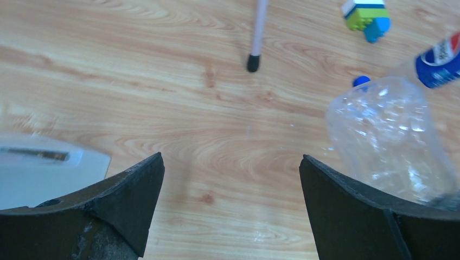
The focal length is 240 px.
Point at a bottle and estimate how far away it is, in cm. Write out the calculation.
Location: (430, 70)
Edges: (423, 52), (442, 85)
Size in pixels = sqrt((442 - 423)^2 + (85 - 52)^2) = 38 px
True size ≈ 5.4 cm
Depth = focal length * true size / size in pixels = 240 * 5.4 / 38 = 34.1 cm
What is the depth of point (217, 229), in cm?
28.8
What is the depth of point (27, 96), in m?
0.28
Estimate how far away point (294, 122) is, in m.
0.35
